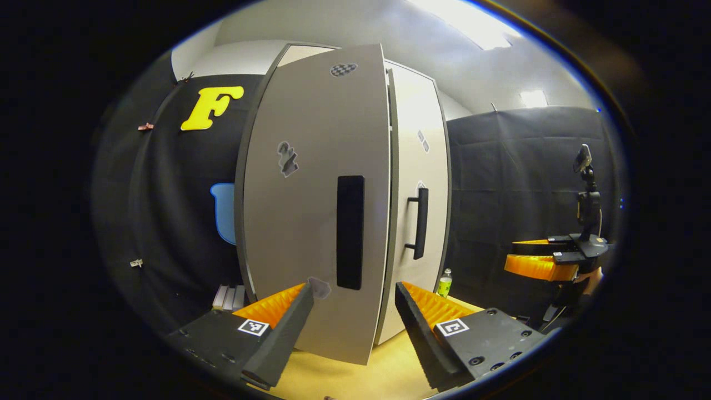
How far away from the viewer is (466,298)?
0.858 metres

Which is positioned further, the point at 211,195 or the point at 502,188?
the point at 502,188

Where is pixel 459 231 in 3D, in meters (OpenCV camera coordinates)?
(0.696, 0.221, 1.020)

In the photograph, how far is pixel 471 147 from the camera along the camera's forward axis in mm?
983

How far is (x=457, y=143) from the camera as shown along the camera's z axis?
3.500ft

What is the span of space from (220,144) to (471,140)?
59.50 inches

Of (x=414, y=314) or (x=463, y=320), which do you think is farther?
(x=414, y=314)

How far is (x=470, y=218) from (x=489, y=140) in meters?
0.622

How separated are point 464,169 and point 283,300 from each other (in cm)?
126.8

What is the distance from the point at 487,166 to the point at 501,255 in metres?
0.642

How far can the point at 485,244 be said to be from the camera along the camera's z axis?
2.820 feet

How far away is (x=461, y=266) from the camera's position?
37.82 inches

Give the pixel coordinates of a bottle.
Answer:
[444,282]

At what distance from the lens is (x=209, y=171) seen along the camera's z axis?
1.940ft

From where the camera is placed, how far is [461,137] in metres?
1.043

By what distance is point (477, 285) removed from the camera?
826 mm

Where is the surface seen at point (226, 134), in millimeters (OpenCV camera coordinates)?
(-611, -371, 623)

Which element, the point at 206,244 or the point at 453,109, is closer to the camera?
the point at 206,244
